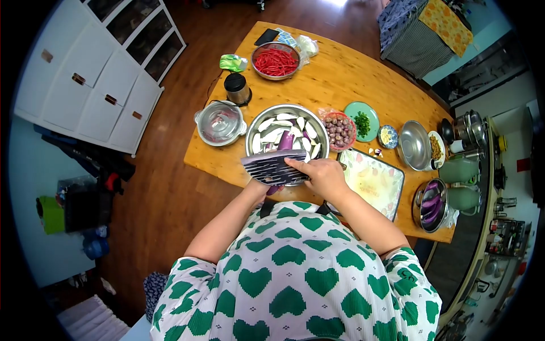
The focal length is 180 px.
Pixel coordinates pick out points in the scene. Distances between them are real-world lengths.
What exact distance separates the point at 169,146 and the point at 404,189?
6.024ft

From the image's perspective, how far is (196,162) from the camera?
0.693 m

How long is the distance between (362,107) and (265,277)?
810mm

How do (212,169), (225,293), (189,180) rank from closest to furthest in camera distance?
(225,293), (212,169), (189,180)

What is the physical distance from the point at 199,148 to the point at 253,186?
412 millimetres

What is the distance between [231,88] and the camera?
61.0cm

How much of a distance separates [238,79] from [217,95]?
0.195 m

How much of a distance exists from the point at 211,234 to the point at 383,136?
80.6 cm

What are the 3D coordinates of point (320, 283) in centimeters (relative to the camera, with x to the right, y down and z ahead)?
(5.9, 16.6, 19.4)

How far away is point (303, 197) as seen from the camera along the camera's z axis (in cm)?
67.4

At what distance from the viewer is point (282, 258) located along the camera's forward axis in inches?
8.94

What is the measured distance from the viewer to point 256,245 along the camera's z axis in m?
0.268

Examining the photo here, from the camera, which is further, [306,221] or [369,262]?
[306,221]

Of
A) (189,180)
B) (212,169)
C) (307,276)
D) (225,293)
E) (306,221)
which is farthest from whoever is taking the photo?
(189,180)

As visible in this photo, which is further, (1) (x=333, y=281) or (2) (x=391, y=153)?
(2) (x=391, y=153)

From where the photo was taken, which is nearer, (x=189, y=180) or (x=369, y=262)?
(x=369, y=262)

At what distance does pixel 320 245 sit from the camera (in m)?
0.261

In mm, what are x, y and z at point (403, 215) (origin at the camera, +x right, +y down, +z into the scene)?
(648, 270, 702)

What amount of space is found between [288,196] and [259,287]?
510 millimetres

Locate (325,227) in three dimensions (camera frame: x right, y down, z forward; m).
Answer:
(0.096, 0.131, 0.331)

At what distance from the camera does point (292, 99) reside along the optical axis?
74.4cm

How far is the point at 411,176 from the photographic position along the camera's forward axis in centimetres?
73.7

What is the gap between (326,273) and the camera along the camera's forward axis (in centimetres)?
20.6
